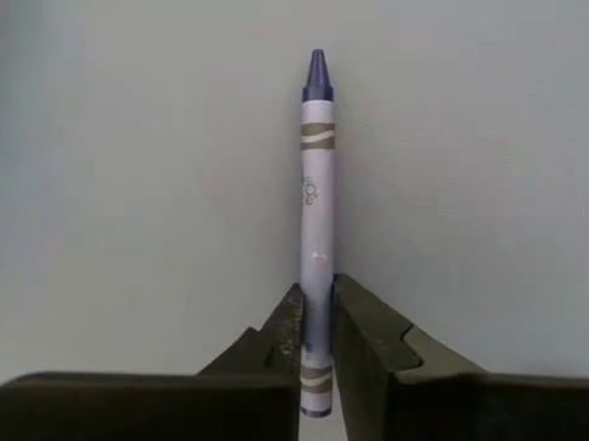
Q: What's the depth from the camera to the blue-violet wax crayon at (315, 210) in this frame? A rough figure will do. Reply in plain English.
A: The distance from the camera to the blue-violet wax crayon at (315, 210) is 10 centimeters.
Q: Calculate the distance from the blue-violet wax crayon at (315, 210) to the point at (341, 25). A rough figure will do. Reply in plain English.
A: A straight line from the blue-violet wax crayon at (315, 210) to the point at (341, 25) would be 5 centimeters long.
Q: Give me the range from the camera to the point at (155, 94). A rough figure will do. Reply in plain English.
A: The point at (155, 94) appears at a camera distance of 11 centimeters.
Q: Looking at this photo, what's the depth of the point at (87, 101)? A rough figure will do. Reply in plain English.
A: The distance from the camera to the point at (87, 101) is 11 centimeters.
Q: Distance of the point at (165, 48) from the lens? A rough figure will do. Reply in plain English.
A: From the viewpoint of this photo, the point at (165, 48) is 11 centimeters away.
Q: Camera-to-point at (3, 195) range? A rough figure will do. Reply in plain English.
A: The distance between the lens and the point at (3, 195) is 11 centimeters.
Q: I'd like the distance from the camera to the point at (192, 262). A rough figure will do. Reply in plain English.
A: The camera's distance to the point at (192, 262) comes out to 11 centimeters.
